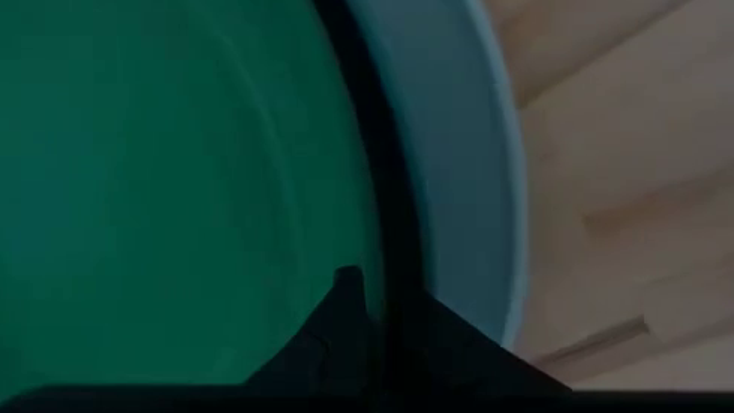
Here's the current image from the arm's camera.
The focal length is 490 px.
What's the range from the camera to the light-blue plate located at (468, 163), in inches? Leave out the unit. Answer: 4.5
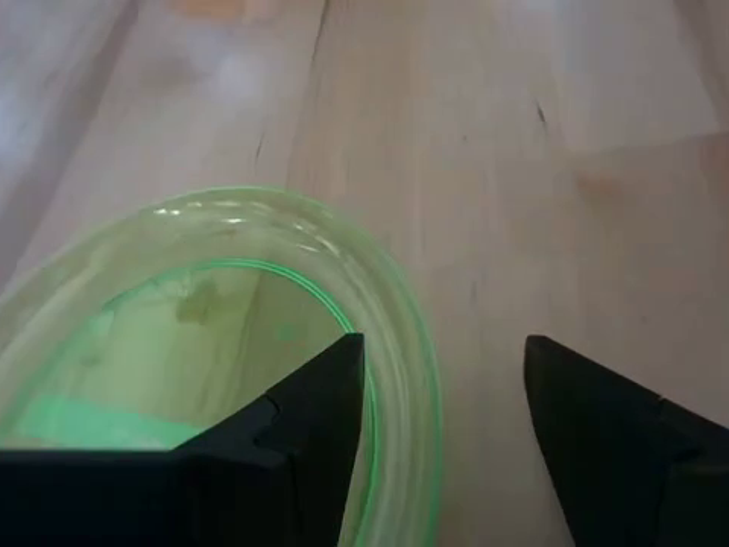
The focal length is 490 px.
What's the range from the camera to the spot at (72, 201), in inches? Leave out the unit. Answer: 7.6
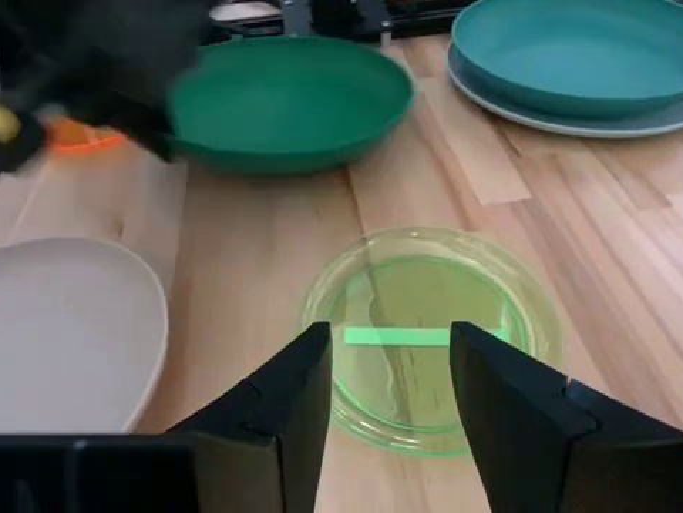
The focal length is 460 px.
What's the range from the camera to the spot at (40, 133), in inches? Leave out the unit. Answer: 10.2
